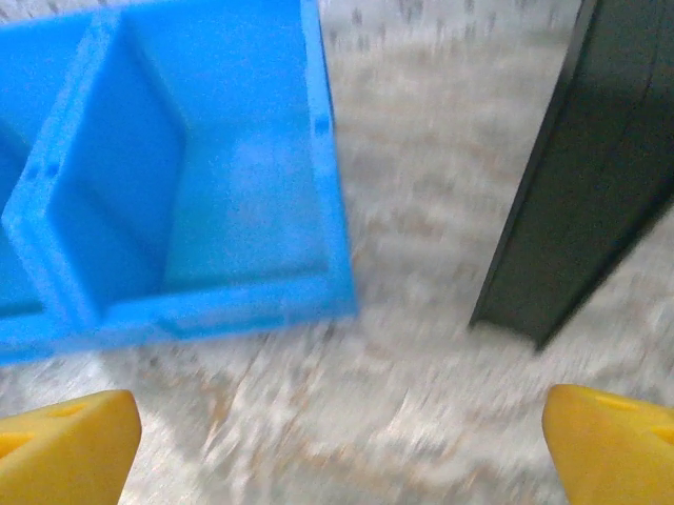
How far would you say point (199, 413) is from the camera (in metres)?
0.246

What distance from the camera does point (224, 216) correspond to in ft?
1.061

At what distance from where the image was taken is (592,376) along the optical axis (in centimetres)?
23.0

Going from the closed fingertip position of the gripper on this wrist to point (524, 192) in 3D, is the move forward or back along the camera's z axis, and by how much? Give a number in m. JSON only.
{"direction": "forward", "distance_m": 0.057}

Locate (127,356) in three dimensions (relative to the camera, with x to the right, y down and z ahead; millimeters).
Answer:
(-140, 69, 272)

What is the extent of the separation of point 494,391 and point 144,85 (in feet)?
1.058

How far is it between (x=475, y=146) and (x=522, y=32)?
17.4 centimetres

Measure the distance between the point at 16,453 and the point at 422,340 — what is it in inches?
8.52

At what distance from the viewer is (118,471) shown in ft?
0.283

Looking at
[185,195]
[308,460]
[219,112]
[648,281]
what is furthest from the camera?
[219,112]

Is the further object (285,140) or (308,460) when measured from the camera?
(285,140)

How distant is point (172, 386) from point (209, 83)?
247mm

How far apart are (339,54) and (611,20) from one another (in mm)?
349

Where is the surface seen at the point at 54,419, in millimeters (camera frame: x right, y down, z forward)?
(-53, 31, 76)

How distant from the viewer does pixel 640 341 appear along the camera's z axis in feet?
0.776

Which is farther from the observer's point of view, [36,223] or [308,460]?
[308,460]

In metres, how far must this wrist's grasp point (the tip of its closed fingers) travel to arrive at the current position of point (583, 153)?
0.106

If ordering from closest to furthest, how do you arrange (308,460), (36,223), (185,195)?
(36,223) < (308,460) < (185,195)

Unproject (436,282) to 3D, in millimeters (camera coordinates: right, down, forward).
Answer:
(65, 20, 273)

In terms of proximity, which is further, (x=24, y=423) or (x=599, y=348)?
(x=599, y=348)

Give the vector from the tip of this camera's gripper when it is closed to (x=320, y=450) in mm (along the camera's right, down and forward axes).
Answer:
(-11, 74, 133)

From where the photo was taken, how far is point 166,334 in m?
0.240

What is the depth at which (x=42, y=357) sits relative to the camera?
0.256m

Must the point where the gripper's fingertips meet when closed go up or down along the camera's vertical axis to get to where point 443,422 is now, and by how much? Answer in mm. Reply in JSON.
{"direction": "down", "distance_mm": 59}

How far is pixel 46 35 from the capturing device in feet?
1.007

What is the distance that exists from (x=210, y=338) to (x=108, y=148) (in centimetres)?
13.4

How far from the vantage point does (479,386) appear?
234mm
